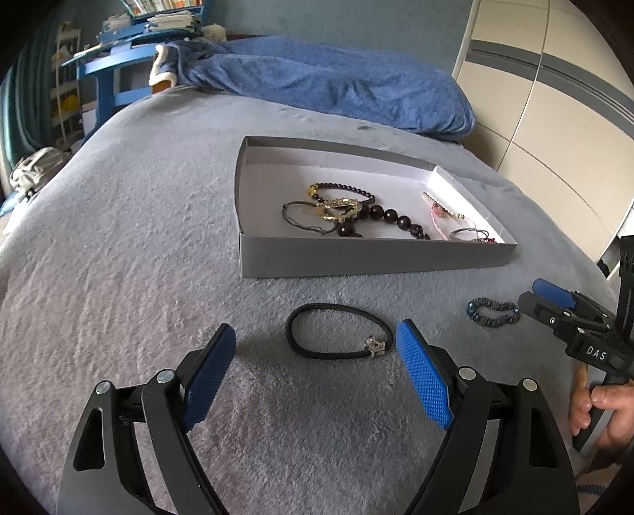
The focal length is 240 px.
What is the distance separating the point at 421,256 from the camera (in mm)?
174

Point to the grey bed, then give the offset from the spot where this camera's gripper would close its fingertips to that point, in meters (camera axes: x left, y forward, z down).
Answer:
(118,277), offset (0.134, -0.005, -0.024)

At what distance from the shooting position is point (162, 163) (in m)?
0.243

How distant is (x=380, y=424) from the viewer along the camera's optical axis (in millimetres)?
101

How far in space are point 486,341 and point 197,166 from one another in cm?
34.2

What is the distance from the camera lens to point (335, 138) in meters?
0.445

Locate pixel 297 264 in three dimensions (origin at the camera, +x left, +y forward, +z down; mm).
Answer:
(12, 151, 1)

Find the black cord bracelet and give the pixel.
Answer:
[337,337]

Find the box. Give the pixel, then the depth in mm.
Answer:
(356, 258), 158 mm

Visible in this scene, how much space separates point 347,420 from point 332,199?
20.4cm

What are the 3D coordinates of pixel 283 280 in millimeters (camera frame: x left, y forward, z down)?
(21, 158, 12)

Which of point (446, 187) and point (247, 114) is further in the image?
point (247, 114)

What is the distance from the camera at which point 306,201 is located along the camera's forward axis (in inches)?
9.16

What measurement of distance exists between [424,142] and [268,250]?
2.594ft

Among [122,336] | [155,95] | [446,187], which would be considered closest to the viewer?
[122,336]

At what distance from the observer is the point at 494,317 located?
17.1cm

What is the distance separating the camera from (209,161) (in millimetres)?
266

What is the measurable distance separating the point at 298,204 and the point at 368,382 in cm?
16.5

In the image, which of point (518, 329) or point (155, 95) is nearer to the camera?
point (518, 329)

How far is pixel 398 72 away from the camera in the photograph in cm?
80.7
